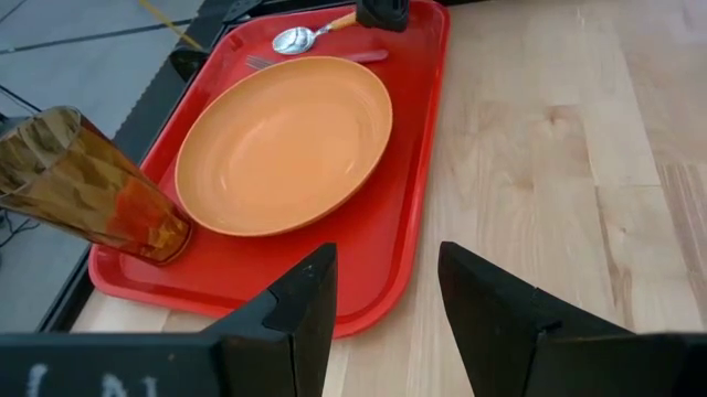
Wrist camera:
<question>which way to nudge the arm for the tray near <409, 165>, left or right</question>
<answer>right</answer>
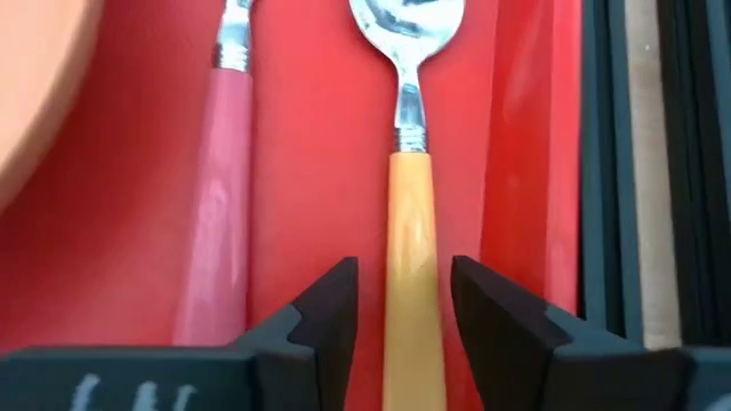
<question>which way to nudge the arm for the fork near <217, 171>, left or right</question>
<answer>left</answer>
